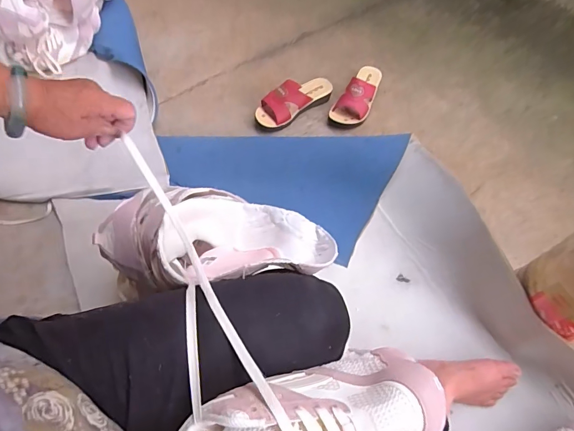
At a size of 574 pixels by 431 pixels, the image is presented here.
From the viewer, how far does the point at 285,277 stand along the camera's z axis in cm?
41.7

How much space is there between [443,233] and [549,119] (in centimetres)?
55.7

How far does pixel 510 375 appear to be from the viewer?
2.256 feet

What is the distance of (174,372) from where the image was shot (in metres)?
0.338

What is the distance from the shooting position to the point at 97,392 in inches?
12.64

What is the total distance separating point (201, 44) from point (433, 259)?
0.819 meters

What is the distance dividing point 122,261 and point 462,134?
87.3 centimetres

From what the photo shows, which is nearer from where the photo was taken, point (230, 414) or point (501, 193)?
point (230, 414)

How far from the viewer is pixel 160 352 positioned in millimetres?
342

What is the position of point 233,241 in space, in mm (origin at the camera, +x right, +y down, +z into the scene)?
(-73, 36, 554)

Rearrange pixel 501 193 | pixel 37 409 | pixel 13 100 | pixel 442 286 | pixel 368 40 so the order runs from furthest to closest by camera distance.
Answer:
pixel 368 40
pixel 501 193
pixel 442 286
pixel 13 100
pixel 37 409

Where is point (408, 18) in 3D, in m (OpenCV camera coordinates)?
(0.387, -0.625, 1.270)

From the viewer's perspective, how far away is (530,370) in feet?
2.410

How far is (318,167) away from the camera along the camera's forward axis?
86.2 centimetres

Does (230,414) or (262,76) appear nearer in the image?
(230,414)

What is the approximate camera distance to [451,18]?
50.51 inches

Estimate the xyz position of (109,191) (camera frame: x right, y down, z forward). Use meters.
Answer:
(-0.388, -0.052, 0.873)

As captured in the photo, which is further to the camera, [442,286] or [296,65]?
[296,65]

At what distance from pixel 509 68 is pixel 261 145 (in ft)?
2.673

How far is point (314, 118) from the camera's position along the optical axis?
1023 millimetres

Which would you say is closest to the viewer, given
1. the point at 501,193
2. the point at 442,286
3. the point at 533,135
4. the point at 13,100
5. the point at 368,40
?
the point at 13,100

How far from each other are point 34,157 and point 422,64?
39.99 inches

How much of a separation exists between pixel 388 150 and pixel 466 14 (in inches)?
30.42
